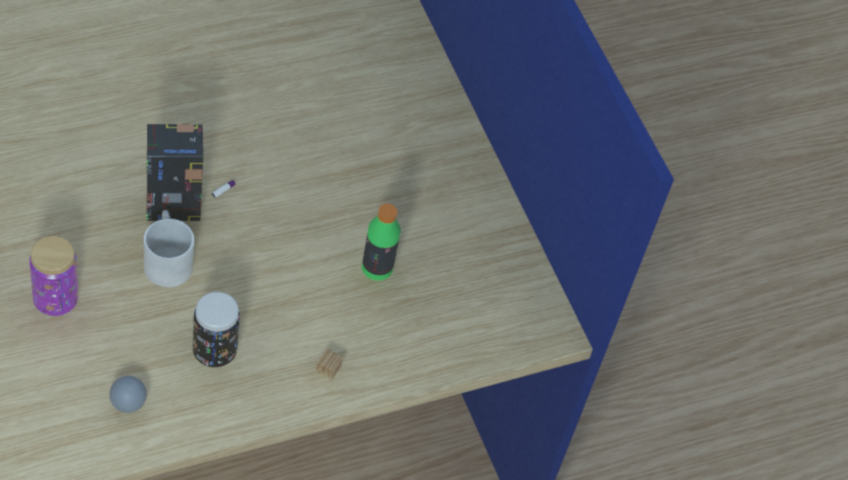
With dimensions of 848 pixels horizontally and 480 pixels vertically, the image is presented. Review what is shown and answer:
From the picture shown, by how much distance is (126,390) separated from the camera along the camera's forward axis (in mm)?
2695

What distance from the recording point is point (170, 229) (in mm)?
2880

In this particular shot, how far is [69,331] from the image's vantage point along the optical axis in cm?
280.7

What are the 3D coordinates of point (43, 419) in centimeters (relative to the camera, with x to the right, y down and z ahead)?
(-57.7, 27.2, 271.1)

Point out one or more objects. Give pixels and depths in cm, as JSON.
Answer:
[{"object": "jar", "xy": [54, 275], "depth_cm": 273.0}, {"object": "mug", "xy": [168, 252], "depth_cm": 291.3}]

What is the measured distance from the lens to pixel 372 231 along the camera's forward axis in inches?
112.25

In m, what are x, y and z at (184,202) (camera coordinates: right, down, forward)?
(-0.391, -0.061, 2.916)

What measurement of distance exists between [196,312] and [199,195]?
262mm

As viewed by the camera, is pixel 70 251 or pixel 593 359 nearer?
pixel 70 251

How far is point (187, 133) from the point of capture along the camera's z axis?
2.847 meters

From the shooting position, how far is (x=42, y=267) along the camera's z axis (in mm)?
2716

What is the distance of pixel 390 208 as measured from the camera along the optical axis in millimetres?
2831

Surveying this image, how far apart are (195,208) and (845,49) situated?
78.95 inches

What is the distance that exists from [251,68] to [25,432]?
0.816 meters

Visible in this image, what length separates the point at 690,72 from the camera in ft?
13.804

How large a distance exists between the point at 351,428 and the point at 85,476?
941 millimetres
